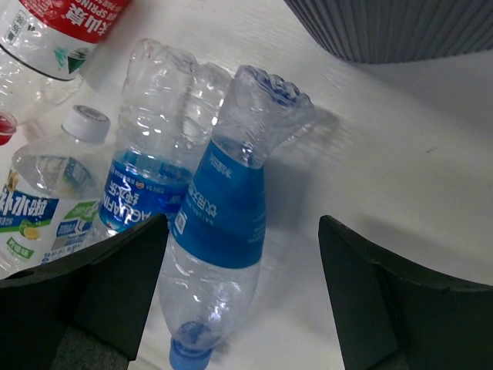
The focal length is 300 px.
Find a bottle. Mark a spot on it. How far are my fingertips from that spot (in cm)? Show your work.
Where the fingertips would meet: pixel (241, 221), depth ≈ 14.9 cm
Bottle: pixel (211, 264), depth ≈ 16.9 cm
Ahead = object depth - fingertip depth = 16.9 - 14.9 = 2.0 cm
Right of the fingertips ≈ -1.8 cm
Down from the fingertips ≈ 2.6 cm
Distance = sqrt(ahead^2 + right^2 + down^2) = sqrt(2.0^2 + (-1.8)^2 + 2.6^2) = 3.7 cm
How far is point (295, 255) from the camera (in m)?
0.214
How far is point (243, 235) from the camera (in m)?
0.161
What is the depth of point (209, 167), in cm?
15.7
